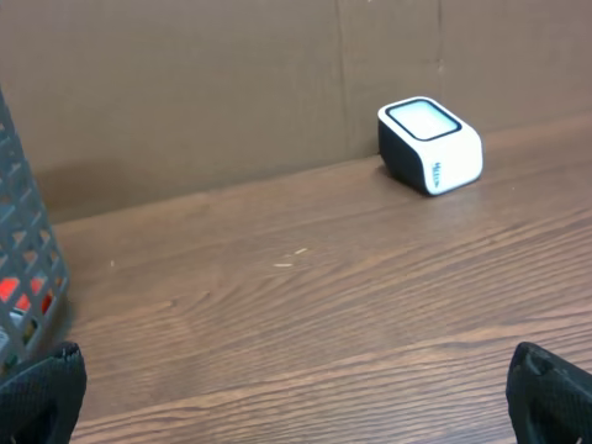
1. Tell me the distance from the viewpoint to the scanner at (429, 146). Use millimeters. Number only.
479
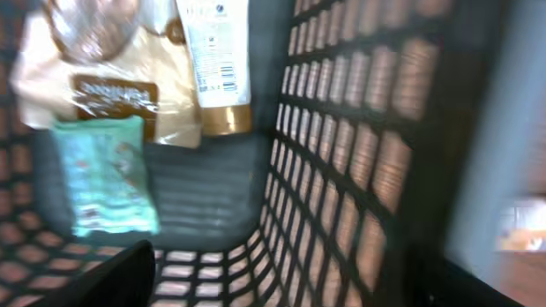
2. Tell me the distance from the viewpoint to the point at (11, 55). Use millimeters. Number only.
239
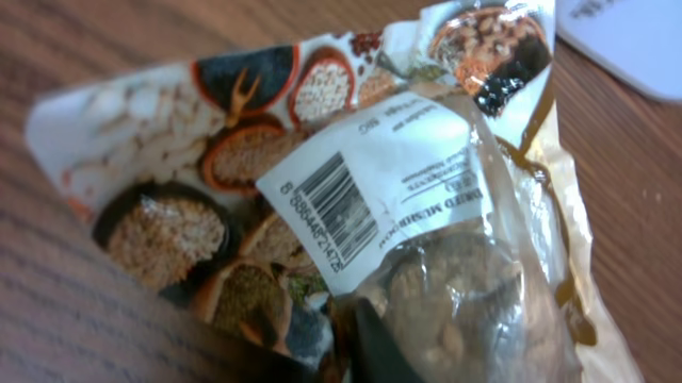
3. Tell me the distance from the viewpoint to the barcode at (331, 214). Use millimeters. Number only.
95
